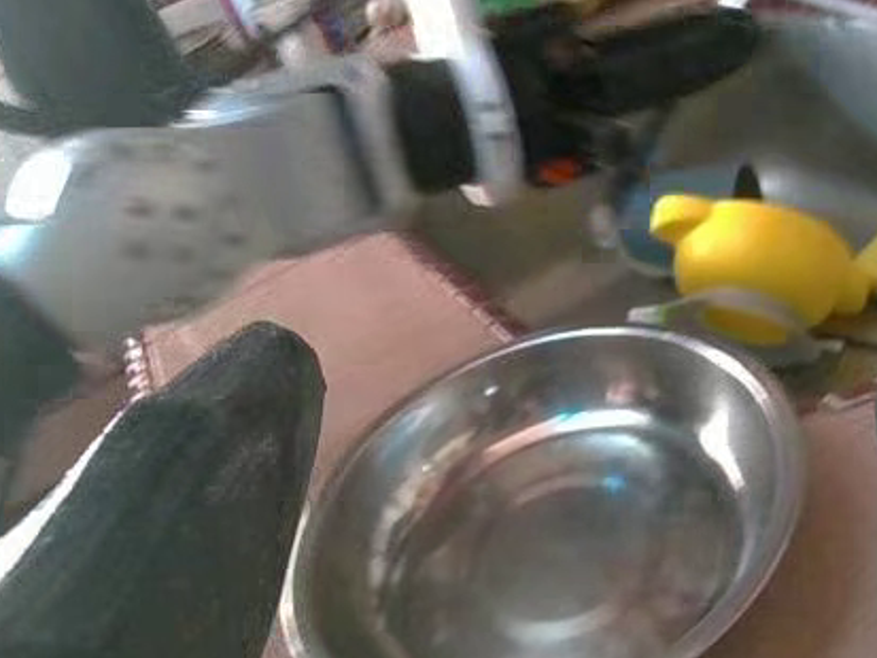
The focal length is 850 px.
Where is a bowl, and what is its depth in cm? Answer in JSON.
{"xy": [551, 542], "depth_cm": 25.3}
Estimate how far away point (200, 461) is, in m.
0.069
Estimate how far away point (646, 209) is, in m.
0.590
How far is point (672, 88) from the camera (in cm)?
31.4
